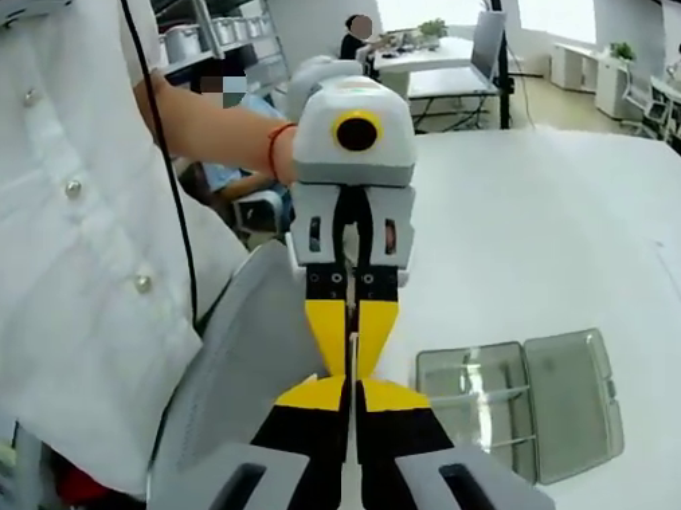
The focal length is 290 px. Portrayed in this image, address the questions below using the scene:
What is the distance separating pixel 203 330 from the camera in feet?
0.78

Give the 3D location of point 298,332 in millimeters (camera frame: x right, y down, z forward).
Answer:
(-48, 88, 314)

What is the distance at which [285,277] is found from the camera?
313 mm

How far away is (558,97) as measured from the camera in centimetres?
249.4

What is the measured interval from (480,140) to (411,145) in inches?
24.13

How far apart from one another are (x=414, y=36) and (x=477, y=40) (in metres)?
2.19

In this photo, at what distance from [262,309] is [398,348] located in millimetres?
167

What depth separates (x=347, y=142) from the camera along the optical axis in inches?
5.87

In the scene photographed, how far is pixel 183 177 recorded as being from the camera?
1.30 m

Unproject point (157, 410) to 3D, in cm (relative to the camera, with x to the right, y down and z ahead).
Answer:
(-14.5, 12.2, 16.5)

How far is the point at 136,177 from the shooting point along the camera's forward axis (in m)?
0.17

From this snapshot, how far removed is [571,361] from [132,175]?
45.6cm

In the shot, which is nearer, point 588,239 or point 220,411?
point 220,411

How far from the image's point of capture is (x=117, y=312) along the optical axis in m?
0.14

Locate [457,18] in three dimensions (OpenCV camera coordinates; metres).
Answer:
(1.641, -3.436, 2.770)

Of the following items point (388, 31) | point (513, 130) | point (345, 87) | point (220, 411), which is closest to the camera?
point (345, 87)

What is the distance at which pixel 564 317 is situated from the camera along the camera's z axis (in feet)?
0.92

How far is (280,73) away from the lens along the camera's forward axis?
2860 mm

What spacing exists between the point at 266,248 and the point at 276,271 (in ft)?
0.09

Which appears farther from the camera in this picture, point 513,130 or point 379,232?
point 513,130

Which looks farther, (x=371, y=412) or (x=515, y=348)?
(x=515, y=348)

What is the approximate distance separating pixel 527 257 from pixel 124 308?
1.559ft

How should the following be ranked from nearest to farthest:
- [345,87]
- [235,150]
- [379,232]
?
[345,87]
[379,232]
[235,150]
